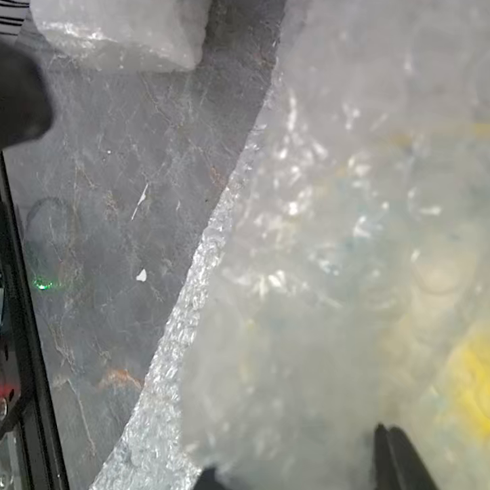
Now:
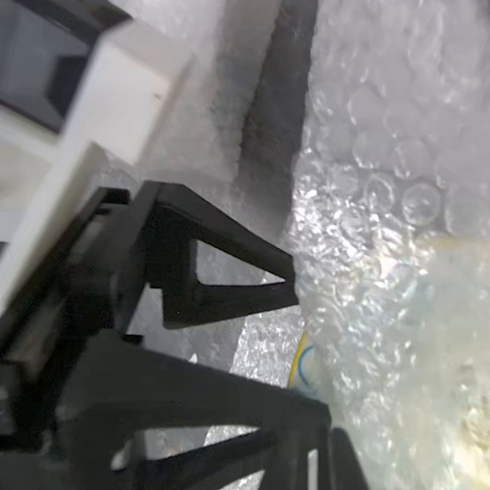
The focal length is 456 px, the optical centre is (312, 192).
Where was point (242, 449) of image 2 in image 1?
moved
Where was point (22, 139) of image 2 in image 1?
moved
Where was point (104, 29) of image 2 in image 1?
moved
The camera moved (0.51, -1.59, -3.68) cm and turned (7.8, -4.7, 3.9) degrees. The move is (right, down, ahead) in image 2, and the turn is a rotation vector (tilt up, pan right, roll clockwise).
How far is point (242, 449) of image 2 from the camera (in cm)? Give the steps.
Match in image 1: it moved, so can't triangulate
Depth ≈ 15.6 cm
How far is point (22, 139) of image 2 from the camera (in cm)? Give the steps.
Match in image 1: it moved, so can't triangulate
Depth ≈ 12.2 cm
